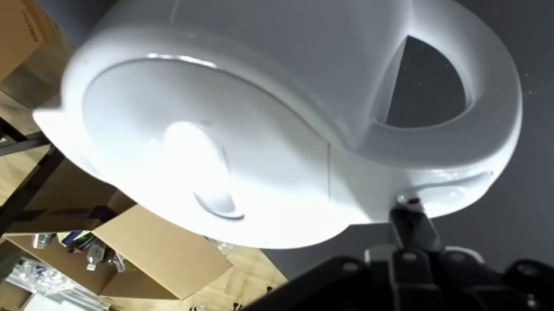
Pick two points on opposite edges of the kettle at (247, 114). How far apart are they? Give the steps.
Real span ≈ 19.5 cm
Endpoints: (33, 114), (522, 114)
Span in the image = 522 − 33 = 489 px
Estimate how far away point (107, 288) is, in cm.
213.3
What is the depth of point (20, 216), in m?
1.73
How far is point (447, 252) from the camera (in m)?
0.13
